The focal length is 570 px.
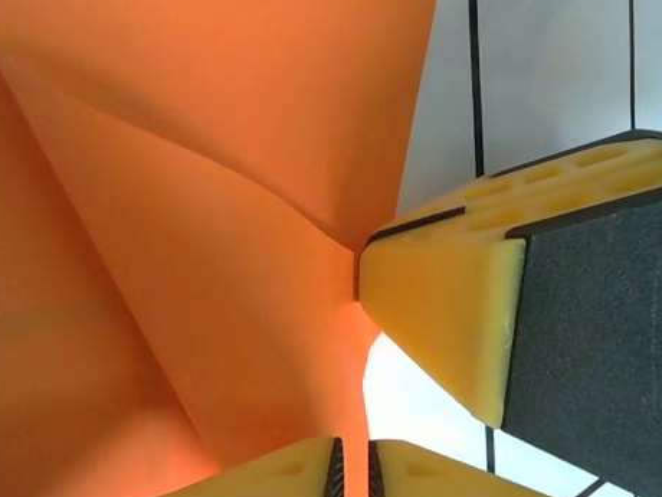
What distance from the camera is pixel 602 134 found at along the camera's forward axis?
0.676ft

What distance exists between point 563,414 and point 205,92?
0.09 m

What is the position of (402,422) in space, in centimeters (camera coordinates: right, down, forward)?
(1.9, 4.5, 14.7)

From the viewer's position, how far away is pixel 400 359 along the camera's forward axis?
146 millimetres

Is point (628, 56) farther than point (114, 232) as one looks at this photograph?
Yes

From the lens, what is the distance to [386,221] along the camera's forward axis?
0.459ft

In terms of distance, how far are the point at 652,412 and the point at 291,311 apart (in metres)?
0.07

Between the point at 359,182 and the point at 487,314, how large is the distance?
0.172 ft

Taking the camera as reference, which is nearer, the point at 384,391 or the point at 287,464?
the point at 287,464

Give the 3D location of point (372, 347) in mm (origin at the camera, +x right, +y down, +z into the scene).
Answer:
(10, 24, 140)

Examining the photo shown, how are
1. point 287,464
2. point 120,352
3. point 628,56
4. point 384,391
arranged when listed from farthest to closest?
point 628,56
point 384,391
point 120,352
point 287,464

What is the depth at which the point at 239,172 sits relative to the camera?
0.11 m

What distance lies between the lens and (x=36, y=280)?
93mm

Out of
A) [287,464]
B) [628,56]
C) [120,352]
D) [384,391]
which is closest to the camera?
[287,464]

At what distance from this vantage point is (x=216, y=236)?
107 millimetres

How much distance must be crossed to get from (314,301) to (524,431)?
4.8cm

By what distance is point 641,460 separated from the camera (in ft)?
0.31

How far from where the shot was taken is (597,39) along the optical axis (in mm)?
202

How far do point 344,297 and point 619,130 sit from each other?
5.93 inches

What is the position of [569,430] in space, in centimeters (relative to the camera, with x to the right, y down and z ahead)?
(4.1, 3.1, 9.5)

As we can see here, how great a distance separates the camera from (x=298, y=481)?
7.5cm

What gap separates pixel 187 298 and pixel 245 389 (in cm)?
2.2

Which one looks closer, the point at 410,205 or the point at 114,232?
the point at 114,232
